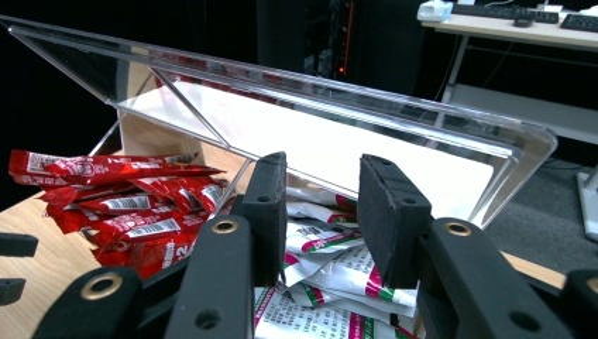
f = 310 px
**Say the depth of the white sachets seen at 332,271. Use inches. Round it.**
approx. 6 in

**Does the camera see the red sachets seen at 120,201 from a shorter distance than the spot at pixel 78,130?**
yes

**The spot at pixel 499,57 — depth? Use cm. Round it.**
approx. 159 cm

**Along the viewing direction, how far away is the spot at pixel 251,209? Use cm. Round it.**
approx. 8 cm

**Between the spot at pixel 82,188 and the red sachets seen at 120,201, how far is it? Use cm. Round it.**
approx. 3 cm

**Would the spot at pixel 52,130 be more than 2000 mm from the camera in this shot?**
no

